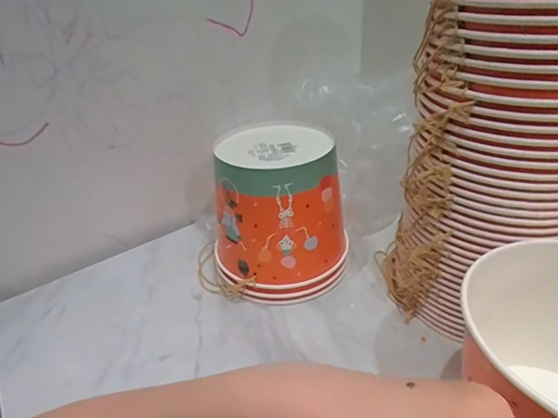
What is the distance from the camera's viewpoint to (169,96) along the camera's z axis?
53.4 cm

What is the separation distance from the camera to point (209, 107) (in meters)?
0.561

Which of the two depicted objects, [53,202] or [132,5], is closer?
[132,5]

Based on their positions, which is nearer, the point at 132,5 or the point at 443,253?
the point at 443,253

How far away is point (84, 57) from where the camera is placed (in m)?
0.452

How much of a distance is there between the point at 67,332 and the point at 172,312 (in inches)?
4.58

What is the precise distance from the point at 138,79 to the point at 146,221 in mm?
204

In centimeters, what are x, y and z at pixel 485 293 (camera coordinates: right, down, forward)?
(15.7, 6.4, 31.6)

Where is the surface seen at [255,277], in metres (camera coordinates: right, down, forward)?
(-0.025, 0.074, 0.450)

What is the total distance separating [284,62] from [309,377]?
484 millimetres

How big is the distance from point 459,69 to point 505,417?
0.231m

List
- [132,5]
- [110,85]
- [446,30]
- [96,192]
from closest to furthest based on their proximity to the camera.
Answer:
[446,30], [132,5], [110,85], [96,192]

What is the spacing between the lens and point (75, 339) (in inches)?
17.62

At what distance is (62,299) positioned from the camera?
1.632ft

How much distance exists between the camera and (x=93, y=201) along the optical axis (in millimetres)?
551

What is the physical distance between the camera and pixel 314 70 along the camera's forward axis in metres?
0.607

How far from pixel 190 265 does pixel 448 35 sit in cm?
38.2

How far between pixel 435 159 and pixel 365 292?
187 millimetres

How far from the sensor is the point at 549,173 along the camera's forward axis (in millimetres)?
332

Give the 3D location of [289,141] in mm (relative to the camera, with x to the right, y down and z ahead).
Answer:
(12, -76, 463)

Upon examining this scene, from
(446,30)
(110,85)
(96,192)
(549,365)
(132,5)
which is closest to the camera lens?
(446,30)

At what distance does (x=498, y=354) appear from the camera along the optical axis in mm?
336
